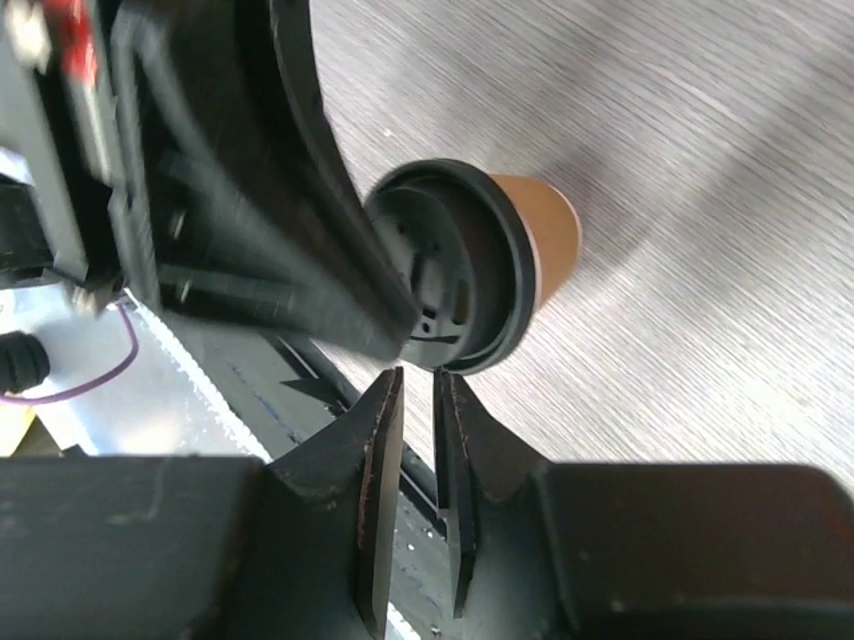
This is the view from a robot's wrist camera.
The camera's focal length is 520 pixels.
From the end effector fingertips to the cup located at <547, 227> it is 4.0 in.
